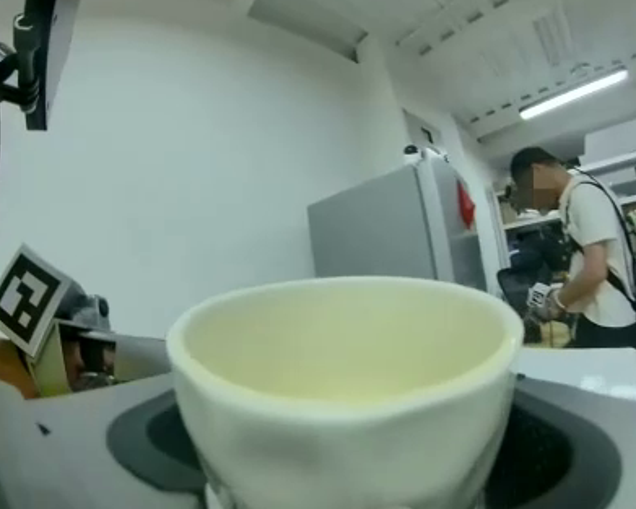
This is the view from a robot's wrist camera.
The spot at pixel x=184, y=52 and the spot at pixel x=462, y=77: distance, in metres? 2.316 m
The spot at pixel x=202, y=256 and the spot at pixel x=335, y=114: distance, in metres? 1.089 m
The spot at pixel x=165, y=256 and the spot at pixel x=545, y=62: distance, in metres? 3.253 m
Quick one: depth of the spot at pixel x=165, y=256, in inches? 31.9 in
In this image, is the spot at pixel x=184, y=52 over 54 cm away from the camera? yes
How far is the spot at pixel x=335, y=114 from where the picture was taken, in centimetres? 134.3 cm
